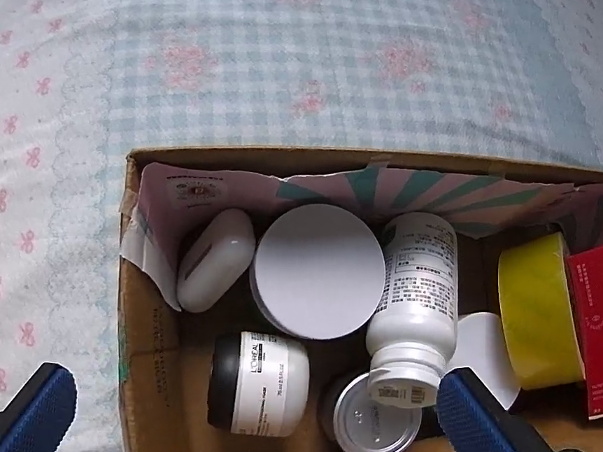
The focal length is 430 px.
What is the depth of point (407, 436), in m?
0.216
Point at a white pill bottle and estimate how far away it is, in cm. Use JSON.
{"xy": [419, 295], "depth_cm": 20.6}
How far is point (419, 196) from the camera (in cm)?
22.3
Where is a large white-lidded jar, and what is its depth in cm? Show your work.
Pixel: (318, 270)
Opposite edges: (303, 339), (332, 205)
Apparent size = √((332 − 303)² + (339 − 205)²) = 137 px
True size ≈ 7.0 cm
Distance from the camera = focal length × true size / apparent size = 430 × 7.0 / 137 = 22.0 cm
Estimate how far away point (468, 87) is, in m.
0.309
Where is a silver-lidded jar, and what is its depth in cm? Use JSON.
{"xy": [373, 424], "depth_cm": 21.6}
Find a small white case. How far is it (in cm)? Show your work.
Pixel: (216, 266)
Opposite edges: (180, 306), (249, 218)
Apparent size = √((249 − 180)² + (306 − 218)²) = 112 px
True size ≈ 6.0 cm
Distance from the camera = focal length × true size / apparent size = 430 × 6.0 / 112 = 23.0 cm
